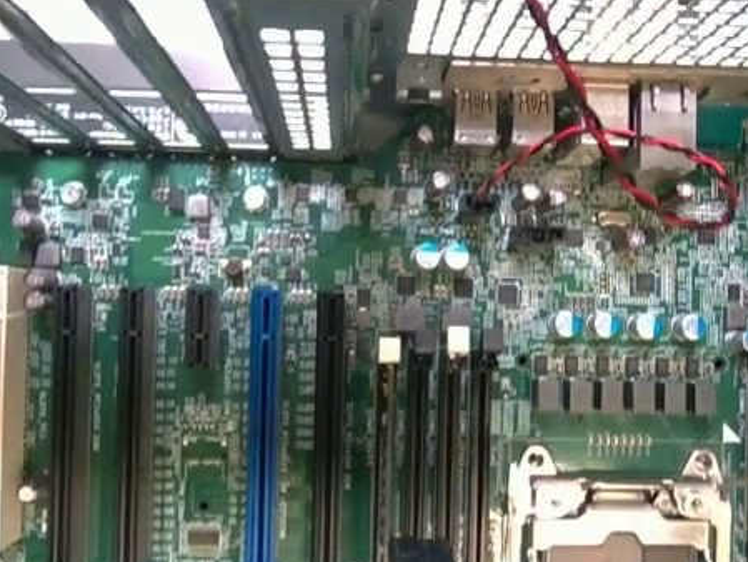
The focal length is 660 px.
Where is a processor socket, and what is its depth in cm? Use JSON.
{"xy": [638, 552], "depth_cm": 21.2}
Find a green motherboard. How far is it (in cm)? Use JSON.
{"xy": [453, 374], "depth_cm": 20.9}
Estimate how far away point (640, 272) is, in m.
0.217
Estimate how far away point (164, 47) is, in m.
0.132
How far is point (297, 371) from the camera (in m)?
0.213
